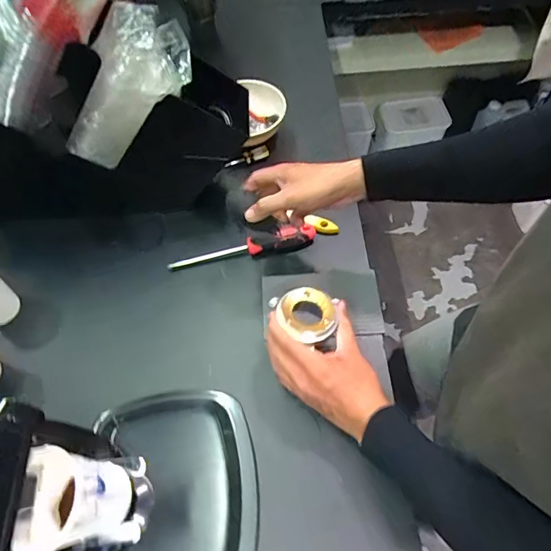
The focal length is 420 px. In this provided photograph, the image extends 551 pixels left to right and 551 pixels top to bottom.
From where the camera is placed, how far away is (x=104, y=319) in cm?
62.5

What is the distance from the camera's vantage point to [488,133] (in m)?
0.458

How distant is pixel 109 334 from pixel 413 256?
1370 mm

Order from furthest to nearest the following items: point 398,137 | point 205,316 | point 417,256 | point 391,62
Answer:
point 398,137 → point 417,256 → point 391,62 → point 205,316

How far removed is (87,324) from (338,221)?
0.405 meters

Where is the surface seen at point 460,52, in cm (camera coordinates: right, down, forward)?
(53.8, -64.8, 122.2)

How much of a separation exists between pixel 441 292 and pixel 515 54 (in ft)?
2.745

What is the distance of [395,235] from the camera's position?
1.778m

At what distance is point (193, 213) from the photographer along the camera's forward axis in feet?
2.333

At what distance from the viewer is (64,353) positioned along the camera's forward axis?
0.614 m

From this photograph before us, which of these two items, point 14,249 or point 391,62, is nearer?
point 14,249

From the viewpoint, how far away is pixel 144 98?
0.467 metres

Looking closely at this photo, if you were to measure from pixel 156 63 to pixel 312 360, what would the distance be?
383mm

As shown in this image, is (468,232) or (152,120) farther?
(468,232)

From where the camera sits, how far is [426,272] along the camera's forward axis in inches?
66.92

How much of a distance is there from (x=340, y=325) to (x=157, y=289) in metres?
0.290

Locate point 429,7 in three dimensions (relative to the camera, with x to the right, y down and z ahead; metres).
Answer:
(0.402, -0.703, 1.101)

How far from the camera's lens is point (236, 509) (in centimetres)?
49.4

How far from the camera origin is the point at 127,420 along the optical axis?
521 mm

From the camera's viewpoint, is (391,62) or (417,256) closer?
(391,62)

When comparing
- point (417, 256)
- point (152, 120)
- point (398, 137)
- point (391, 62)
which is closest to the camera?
point (152, 120)

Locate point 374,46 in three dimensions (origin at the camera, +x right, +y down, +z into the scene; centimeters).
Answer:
(29.6, -68.1, 125.2)

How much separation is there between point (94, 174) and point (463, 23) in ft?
3.721
